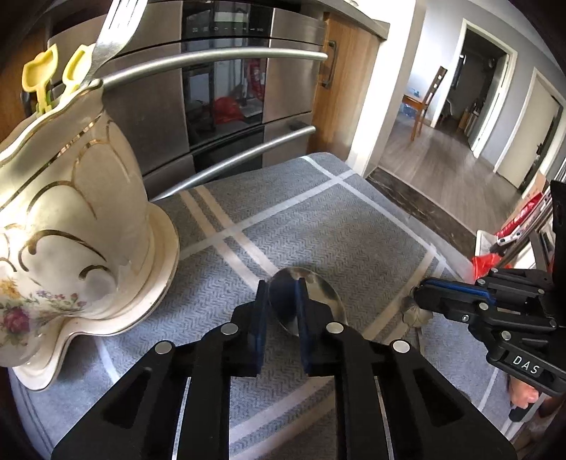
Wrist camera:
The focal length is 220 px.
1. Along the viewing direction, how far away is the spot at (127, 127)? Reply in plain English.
Along the camera's viewing axis, the spot at (127, 127) is 23.1 cm out.
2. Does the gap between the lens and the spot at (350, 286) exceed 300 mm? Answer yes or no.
No.
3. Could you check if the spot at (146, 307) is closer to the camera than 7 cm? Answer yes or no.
No.
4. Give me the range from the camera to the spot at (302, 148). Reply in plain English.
In camera coordinates, the spot at (302, 148) has a depth of 63.7 cm.
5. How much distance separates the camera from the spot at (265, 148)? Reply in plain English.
From where the picture was taken, the spot at (265, 148) is about 44.4 cm away.
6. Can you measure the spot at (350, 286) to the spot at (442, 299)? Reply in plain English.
The spot at (350, 286) and the spot at (442, 299) sit about 6.4 cm from each other.
